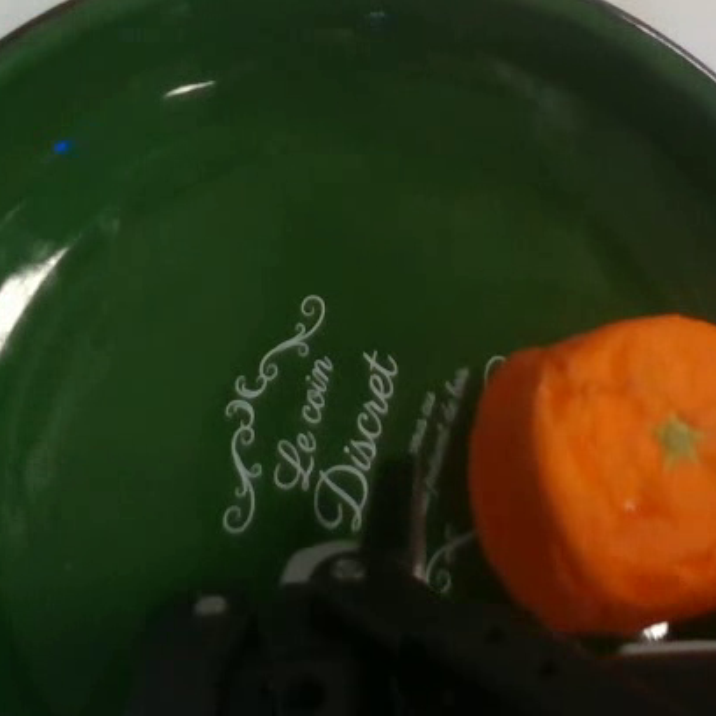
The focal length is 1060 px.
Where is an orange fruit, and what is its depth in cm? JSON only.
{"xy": [630, 472], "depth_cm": 18.9}
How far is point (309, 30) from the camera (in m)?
0.244
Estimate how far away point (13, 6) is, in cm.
25.6
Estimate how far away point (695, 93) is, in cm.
23.5
